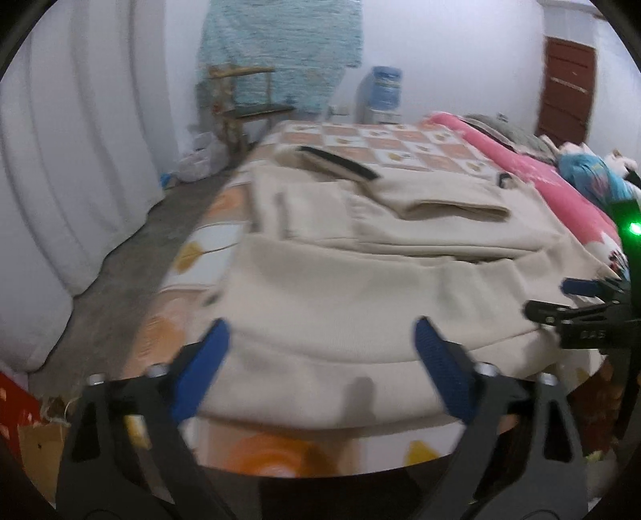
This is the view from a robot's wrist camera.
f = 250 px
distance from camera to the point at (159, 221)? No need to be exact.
Roughly 45 inches.
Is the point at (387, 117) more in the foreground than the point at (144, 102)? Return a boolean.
False
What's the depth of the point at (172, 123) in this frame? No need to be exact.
Roughly 50 inches.
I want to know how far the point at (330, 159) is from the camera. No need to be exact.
Roughly 12 inches.
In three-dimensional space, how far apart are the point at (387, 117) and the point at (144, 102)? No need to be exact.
Roughly 73 inches.
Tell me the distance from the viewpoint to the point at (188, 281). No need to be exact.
Roughly 8 inches.
